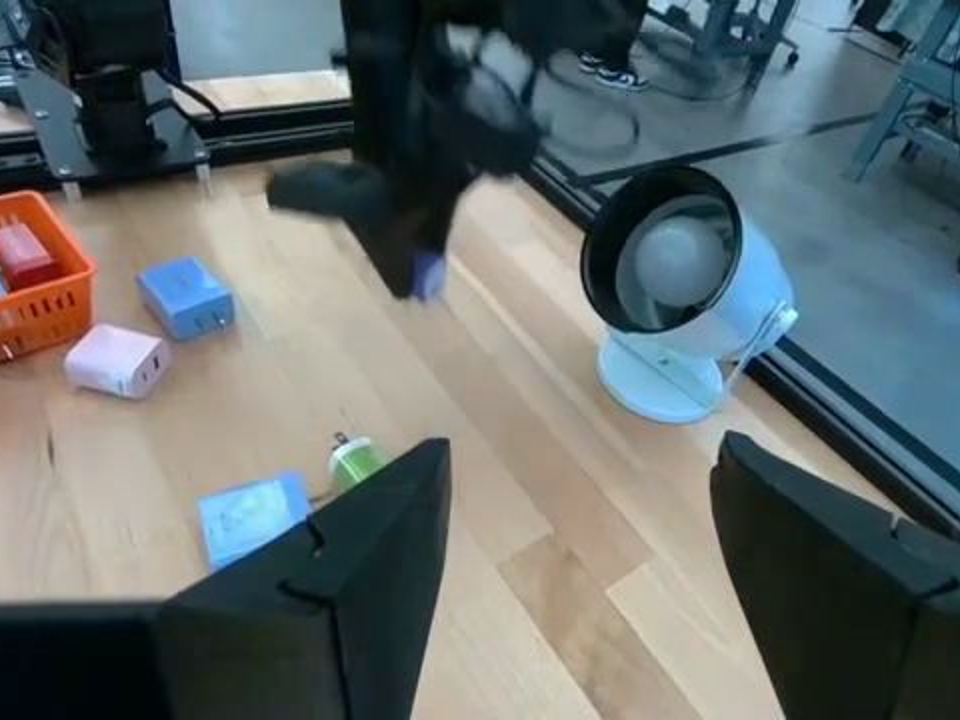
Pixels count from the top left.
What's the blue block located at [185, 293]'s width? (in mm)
51 millimeters, roughly.
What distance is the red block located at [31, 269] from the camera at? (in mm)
The red block located at [31, 269] sits about 429 millimeters away.
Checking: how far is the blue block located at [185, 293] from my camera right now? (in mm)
463 millimeters, roughly.
